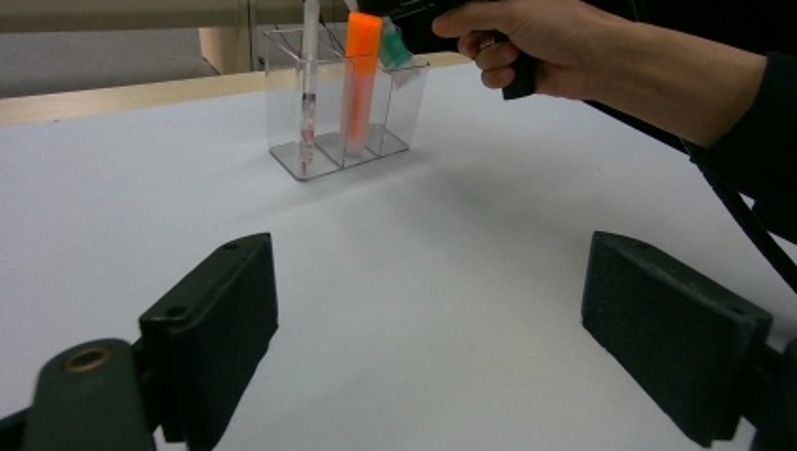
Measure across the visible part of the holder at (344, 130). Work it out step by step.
Physical size ≈ 13.1 cm
Opposite edges: (268, 105), (420, 100)
Apparent size = √((420 − 268)² + (105 − 100)²) = 152 px
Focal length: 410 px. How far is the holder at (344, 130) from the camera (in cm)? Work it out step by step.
Distance = focal length × physical size ÷ apparent size = 410 × 13.1 ÷ 152 = 35.3 cm
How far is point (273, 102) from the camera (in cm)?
32.9
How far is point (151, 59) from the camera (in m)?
2.00
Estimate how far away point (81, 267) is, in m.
0.24
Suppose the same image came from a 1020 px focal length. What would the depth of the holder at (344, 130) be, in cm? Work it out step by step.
Distance = focal length × physical size ÷ apparent size = 1020 × 13.1 ÷ 152 = 87.9 cm
